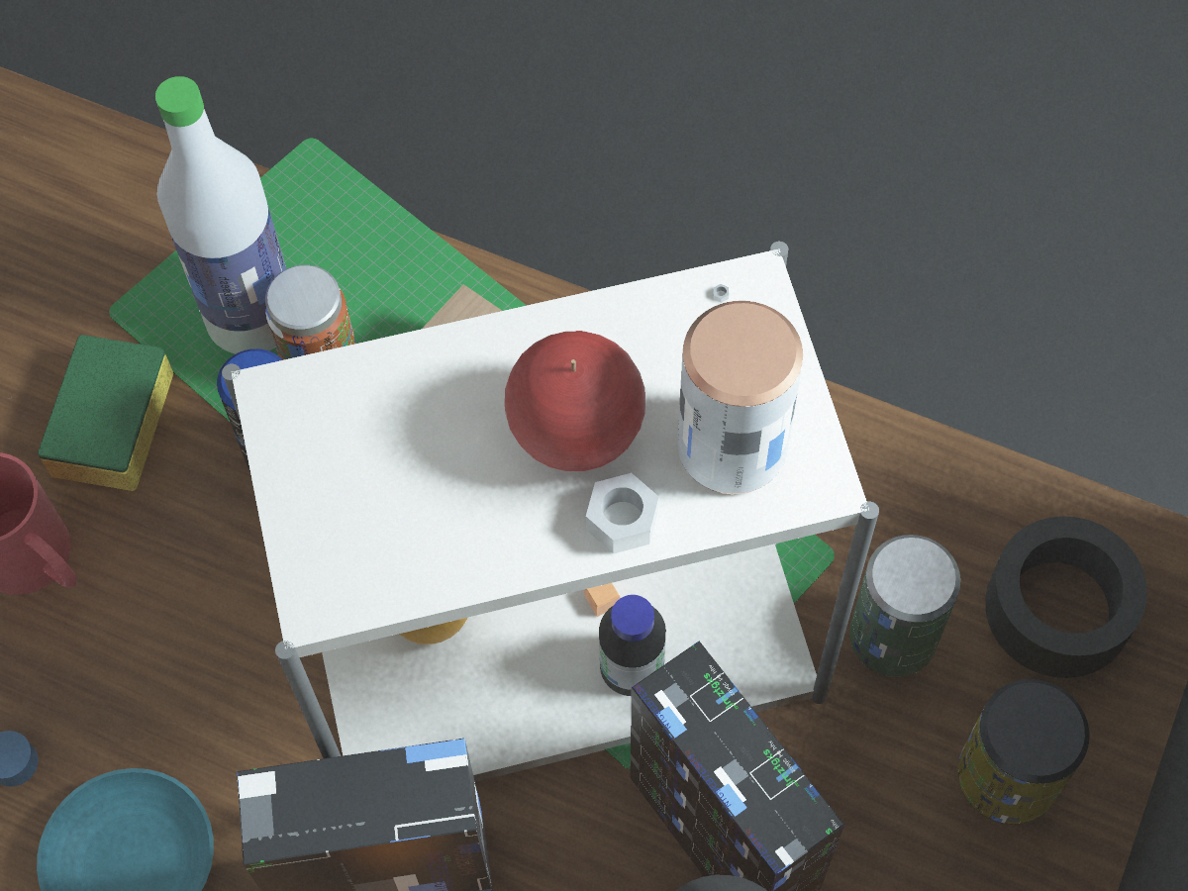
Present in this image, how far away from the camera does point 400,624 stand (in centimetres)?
114.9

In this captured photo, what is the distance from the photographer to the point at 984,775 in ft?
4.512

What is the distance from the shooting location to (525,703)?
1459 millimetres

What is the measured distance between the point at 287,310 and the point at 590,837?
0.449 m

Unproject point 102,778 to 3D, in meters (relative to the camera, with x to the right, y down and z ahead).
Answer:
(-0.354, 0.240, 1.427)

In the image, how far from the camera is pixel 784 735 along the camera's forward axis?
4.803 feet

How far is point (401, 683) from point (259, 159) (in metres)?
1.137

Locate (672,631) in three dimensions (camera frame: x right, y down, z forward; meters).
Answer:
(0.059, 0.139, 1.483)

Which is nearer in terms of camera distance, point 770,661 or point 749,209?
point 770,661

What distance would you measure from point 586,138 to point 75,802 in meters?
1.257

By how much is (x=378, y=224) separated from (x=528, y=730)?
467mm

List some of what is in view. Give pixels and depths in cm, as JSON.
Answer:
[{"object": "nut", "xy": [616, 494], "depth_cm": 116.8}, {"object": "can", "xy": [738, 396], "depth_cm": 107.2}]

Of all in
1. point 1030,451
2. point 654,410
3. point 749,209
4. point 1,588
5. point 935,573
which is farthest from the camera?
point 749,209

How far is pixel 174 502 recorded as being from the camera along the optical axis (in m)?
1.554

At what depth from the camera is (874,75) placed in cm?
248.3

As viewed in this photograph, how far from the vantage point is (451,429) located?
1201 mm

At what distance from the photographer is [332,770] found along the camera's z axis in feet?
4.105

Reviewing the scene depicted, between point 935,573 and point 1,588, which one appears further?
point 1,588
